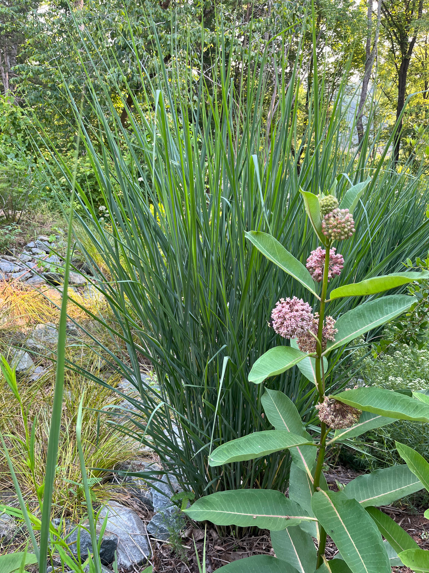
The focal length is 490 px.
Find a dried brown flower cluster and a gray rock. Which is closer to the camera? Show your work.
Dried brown flower cluster: at (337, 414), depth ≈ 72.1 cm
Gray rock: at (127, 535), depth ≈ 114.7 cm
Depths: 72.1 < 114.7
Closer to the camera: dried brown flower cluster
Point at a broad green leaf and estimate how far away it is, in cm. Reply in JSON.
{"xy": [248, 509], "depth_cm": 75.7}
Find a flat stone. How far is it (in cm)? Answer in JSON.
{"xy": [87, 544], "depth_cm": 113.5}
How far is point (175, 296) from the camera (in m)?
0.98
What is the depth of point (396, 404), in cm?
66.3
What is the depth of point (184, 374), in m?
0.99
